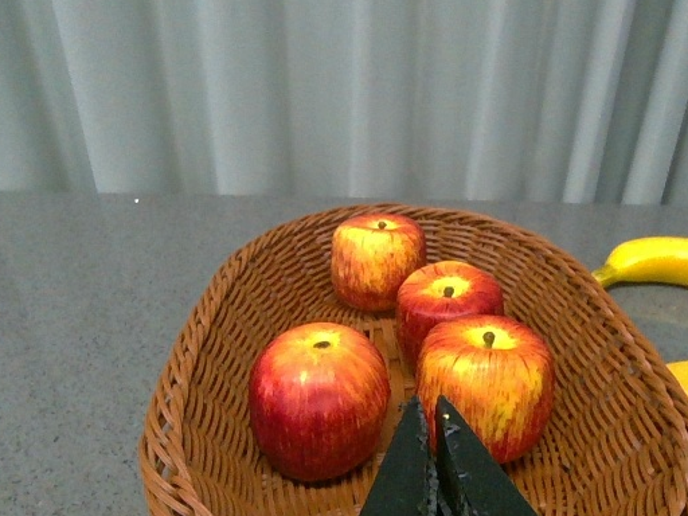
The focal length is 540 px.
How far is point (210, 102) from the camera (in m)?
0.619
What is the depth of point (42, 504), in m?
0.267
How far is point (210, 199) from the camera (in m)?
0.659
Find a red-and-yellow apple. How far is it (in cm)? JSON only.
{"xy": [320, 386], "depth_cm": 23.8}
